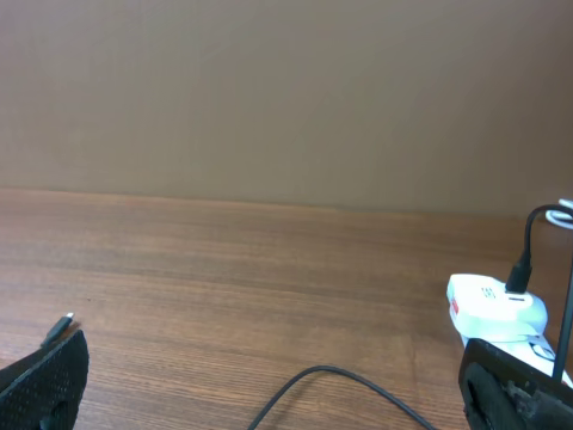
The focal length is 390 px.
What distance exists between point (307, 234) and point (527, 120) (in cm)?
34.1

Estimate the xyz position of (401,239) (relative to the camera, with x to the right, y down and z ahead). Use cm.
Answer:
(15.8, 3.4, 53.7)

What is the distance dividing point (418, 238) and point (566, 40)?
0.308 metres

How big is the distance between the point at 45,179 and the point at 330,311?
58.3 cm

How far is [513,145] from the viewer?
1.821 ft

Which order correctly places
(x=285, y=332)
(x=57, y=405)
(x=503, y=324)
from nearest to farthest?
(x=57, y=405) → (x=503, y=324) → (x=285, y=332)

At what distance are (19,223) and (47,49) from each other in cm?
27.2

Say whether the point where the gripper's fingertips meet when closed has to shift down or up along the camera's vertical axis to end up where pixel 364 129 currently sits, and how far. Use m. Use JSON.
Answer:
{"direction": "up", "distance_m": 0.160}

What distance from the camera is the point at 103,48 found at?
0.570 metres

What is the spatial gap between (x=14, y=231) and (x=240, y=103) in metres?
0.380

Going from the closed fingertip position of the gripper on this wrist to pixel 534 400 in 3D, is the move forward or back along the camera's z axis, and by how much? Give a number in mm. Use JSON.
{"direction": "back", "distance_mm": 24}

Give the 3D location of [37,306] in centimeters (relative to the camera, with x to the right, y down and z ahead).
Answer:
(-26.2, 9.6, 39.6)

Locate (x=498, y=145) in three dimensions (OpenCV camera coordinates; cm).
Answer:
(30.2, -10.0, 55.8)

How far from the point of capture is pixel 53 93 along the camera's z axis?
61.2 cm

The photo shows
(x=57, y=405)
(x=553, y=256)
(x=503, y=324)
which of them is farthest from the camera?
(x=553, y=256)

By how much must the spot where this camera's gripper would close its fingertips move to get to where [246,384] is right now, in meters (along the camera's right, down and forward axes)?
(-0.029, 0.103, 0.218)

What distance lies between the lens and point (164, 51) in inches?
22.12

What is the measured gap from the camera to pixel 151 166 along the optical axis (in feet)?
2.118

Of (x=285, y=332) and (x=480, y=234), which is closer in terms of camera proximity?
(x=285, y=332)

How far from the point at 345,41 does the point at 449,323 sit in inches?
14.91

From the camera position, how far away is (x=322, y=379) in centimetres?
32.0

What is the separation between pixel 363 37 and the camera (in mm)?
521

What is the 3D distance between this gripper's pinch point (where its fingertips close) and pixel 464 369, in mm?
47

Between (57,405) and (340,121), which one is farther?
(340,121)

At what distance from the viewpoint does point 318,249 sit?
51.1cm

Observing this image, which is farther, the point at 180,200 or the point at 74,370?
the point at 180,200

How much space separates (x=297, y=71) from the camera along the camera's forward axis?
21.64 inches
